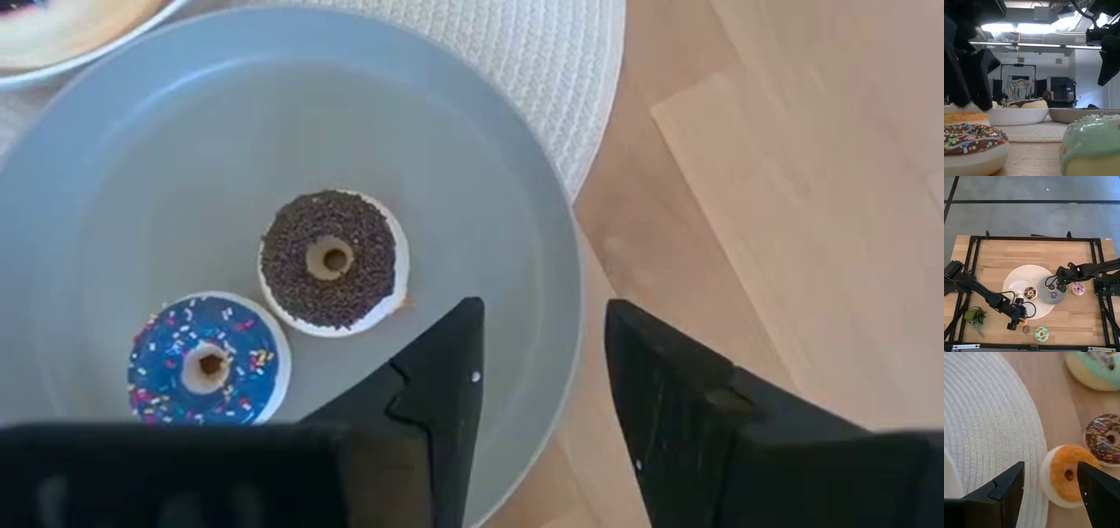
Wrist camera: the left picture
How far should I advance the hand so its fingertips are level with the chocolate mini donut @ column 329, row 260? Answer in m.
0.062 m more.
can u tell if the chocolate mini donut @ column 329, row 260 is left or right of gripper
It's left for the chocolate mini donut @ column 329, row 260.
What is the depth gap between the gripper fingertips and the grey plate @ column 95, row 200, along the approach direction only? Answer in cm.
Roughly 7.4 cm.
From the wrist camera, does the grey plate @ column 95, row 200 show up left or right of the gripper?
It's left for the grey plate @ column 95, row 200.
